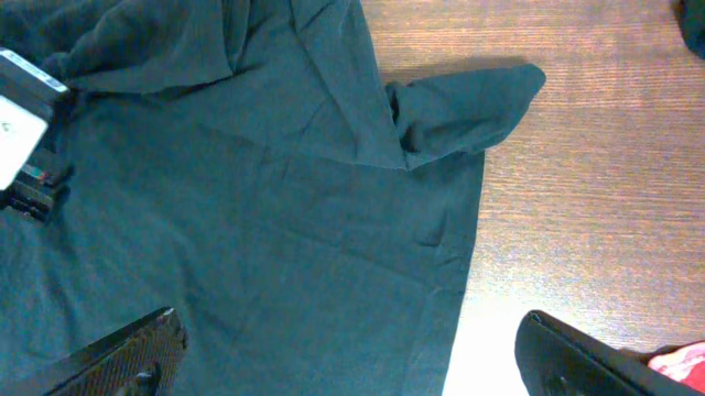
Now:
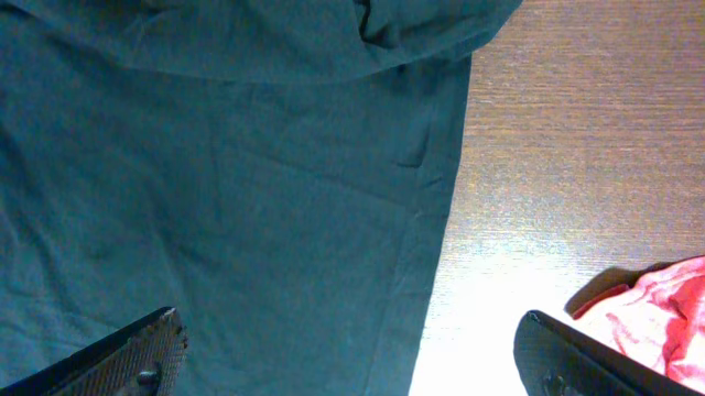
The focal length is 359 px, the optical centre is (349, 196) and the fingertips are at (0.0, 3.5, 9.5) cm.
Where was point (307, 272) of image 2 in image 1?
[327, 343]
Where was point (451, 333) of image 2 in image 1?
out of view
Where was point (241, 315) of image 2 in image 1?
[258, 385]
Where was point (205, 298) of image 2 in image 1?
[223, 367]
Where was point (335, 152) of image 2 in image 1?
[360, 230]
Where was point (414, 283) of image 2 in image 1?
[431, 357]
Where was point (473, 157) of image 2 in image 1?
[487, 239]
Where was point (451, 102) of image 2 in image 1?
[467, 189]
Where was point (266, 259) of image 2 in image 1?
[287, 329]
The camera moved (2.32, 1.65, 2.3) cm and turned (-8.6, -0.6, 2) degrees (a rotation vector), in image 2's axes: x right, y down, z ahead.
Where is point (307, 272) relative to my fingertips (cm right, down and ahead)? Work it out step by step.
Same point in image 1: (327, 343)
Lens distortion: small
Without the rotation = (327, 343) rotated by (8.6, 0.6, -2) degrees = (336, 284)
Parallax in x = 336 - 307 = 29 px
Pixels from centre = 336 - 349 = -13 px
Depth = (focal length * move right - pixels from centre * move ahead) / parallax = (359 * 2.32 - (-13) * 2.3) / 29 = (832.88 - (-29.9)) / 29 = 862.78 / 29 = 29.8 cm
Right of the camera = (x - centre x) * depth / focal length = (307 - 349) * 29.8 / 359 = -3.5 cm
Down from the camera = (y - centre y) * depth / focal length = (272 - 196) * 29.8 / 359 = 6.3 cm
Offset = (right, down, depth) - fingertips = (-3.5, 6.3, 29.8) - (0.0, 3.5, 9.5) = (-3.5, 2.8, 20.3) cm
Between the fingers? no
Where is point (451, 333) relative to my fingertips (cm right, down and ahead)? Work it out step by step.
Same point in image 1: out of view, so can't triangulate
Depth: about 29.5 cm
Right of the camera = (x - centre x) * depth / focal length = (451 - 349) * 29.5 / 359 = 8.4 cm
Down from the camera = (y - centre y) * depth / focal length = (333 - 196) * 29.5 / 359 = 11.3 cm
Offset = (right, down, depth) - fingertips = (8.4, 11.3, 29.5) - (0.0, 3.5, 9.5) = (8.4, 7.8, 20.0) cm
Between the fingers? no
